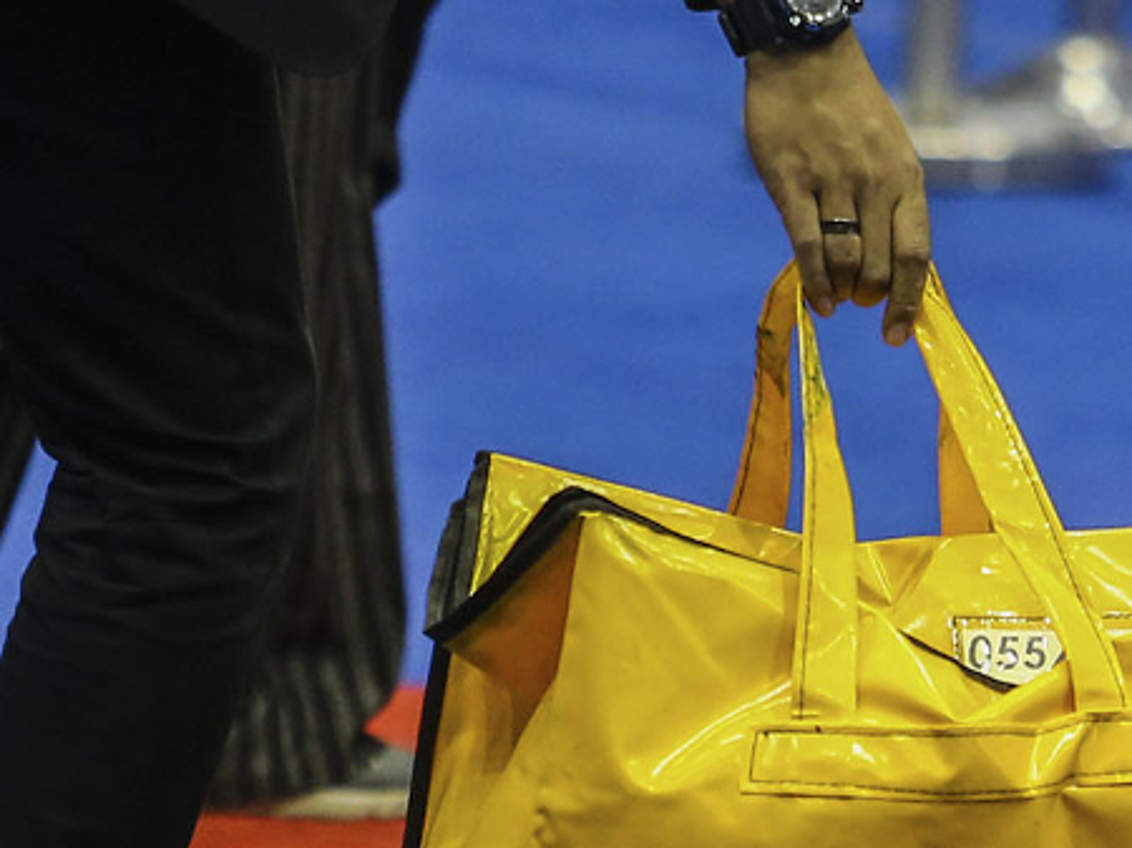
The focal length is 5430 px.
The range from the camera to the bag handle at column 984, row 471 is 2.8 m.
